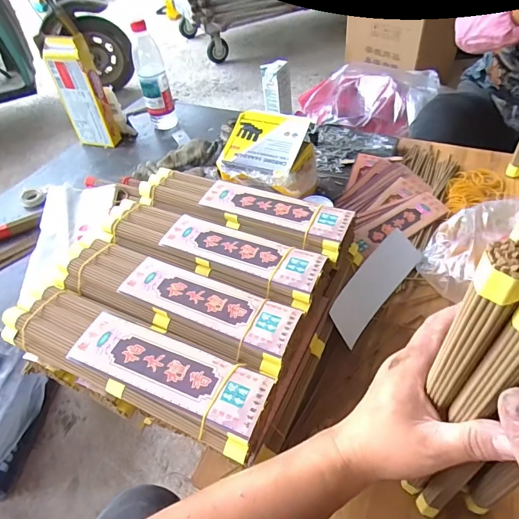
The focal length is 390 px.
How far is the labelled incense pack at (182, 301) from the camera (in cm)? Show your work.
Edge pixels: (68, 255), (291, 347)
Physical span ≈ 29.2 cm
Span in pixels = √((291 − 68)² + (347 − 255)²) = 241 px
Distance from the camera = focal length × physical span / span in pixels = 390 × 29.2 / 241 = 47.3 cm
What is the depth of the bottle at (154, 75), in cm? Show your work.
Edge pixels: (137, 20), (166, 130)
Physical span ≈ 26.0 cm
Span in pixels = √((166 − 137)² + (130 − 20)²) = 114 px
Distance from the camera = focal length × physical span / span in pixels = 390 × 26.0 / 114 = 88.9 cm
